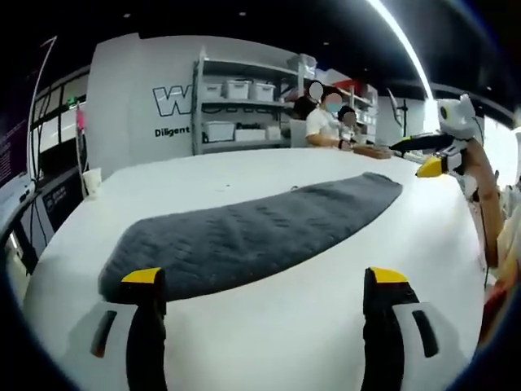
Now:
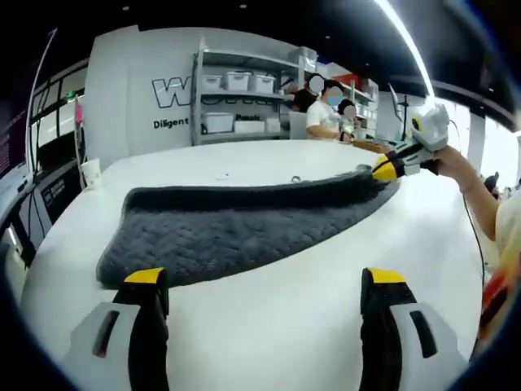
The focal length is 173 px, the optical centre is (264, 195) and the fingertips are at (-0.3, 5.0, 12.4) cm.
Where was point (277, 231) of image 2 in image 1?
[277, 244]
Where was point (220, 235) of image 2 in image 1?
[220, 248]
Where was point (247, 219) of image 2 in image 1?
[247, 232]
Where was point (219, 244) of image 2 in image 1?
[219, 258]
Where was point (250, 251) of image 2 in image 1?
[250, 264]
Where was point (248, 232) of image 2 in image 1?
[248, 245]
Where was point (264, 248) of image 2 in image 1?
[265, 261]
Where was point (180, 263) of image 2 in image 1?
[180, 277]
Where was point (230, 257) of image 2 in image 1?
[231, 270]
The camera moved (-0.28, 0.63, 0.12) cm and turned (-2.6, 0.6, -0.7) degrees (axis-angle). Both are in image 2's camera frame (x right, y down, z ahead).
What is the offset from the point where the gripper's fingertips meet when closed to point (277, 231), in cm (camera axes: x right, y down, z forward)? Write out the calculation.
Match in image 1: (277, 244)
Lens distortion: small
Corrected for the turn = (277, 244) rotated by (2.6, -0.6, 0.7) degrees = (274, 236)
Shift in y = 236 - 231 = 5 px, too small to triangulate
Depth ~ 21.5 cm
Right of the camera = (x - centre x) * depth / focal length = (277 - 264) * 21.5 / 173 = 1.6 cm
Down from the camera = (y - centre y) * depth / focal length = (231 - 195) * 21.5 / 173 = 4.5 cm
From the fingertips = (right, down, depth) - fingertips = (1.6, 4.5, 21.5) - (-0.3, 5.0, 12.4) = (1.9, -0.5, 9.1) cm
Between the fingers? no
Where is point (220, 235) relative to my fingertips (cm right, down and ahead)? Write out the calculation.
Match in image 1: (220, 248)
Lens distortion: small
Corrected for the turn = (220, 248) rotated by (2.6, -0.6, 0.7) degrees = (218, 239)
Shift in y = 239 - 235 = 4 px, too small to triangulate
Depth ~ 20.4 cm
Right of the camera ~ -5.4 cm
Down from the camera ~ 4.8 cm
From the fingertips = (right, down, depth) - fingertips = (-5.4, 4.8, 20.4) - (-0.3, 5.0, 12.4) = (-5.1, -0.2, 8.0) cm
Between the fingers? no
